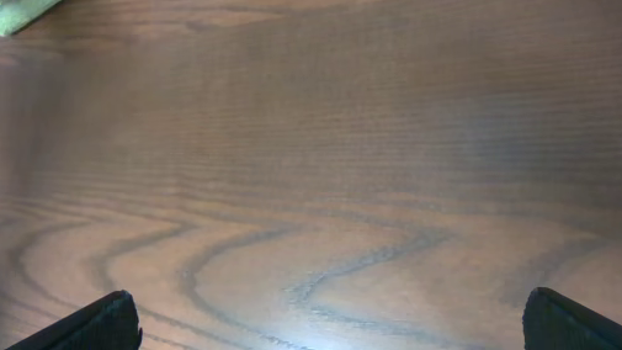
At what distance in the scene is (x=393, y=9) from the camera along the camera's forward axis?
0.301 m

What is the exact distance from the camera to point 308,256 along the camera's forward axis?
0.280 metres

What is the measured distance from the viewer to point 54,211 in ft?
1.281

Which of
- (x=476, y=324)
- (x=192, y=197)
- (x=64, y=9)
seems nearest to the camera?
(x=476, y=324)

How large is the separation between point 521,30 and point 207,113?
0.249 meters

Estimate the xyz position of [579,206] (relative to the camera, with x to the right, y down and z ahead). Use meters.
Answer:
(0.155, 0.018, 0.223)

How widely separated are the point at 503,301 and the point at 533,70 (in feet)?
0.479

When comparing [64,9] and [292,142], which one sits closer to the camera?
[292,142]

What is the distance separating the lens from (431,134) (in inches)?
10.51

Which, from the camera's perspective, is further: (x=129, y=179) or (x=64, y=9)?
(x=64, y=9)

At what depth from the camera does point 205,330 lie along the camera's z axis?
0.298 metres

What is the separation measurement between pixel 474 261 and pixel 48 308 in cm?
36.4

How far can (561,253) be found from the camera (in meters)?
0.222

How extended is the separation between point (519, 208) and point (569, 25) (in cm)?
12.4

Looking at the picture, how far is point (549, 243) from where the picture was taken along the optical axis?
225 mm

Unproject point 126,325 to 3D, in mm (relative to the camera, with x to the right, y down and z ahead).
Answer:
(-43, 35, 93)

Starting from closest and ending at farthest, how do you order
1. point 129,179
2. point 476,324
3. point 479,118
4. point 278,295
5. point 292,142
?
1. point 476,324
2. point 479,118
3. point 278,295
4. point 292,142
5. point 129,179

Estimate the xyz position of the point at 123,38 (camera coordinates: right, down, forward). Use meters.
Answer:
(-0.192, -0.140, 0.414)

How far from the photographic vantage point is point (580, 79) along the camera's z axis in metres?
0.239

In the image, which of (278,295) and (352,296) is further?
(278,295)

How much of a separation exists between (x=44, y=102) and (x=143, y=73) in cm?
13.7

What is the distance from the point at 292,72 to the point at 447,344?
0.226 m

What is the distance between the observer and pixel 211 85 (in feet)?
1.159
